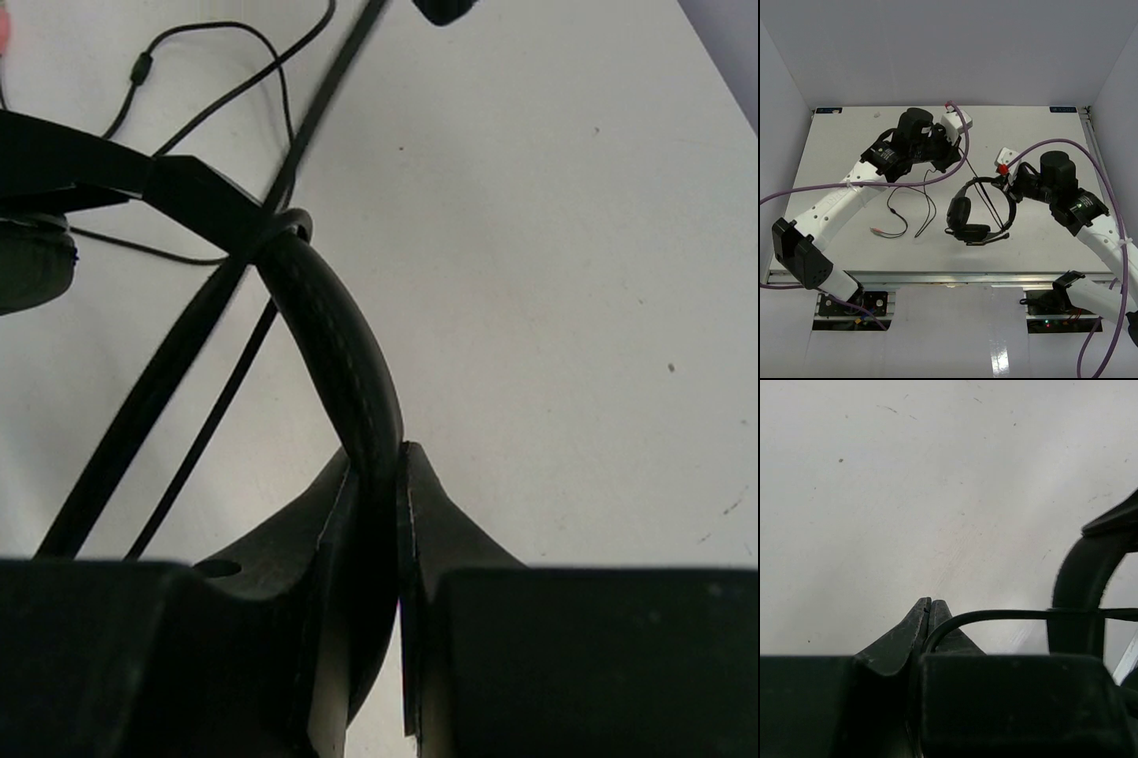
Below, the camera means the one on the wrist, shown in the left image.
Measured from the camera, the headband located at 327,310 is 12 cm away.
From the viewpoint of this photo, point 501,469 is 41 cm away.
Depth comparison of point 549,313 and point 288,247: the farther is point 549,313.
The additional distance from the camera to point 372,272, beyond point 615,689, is 40 cm.
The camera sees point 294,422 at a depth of 39 cm.
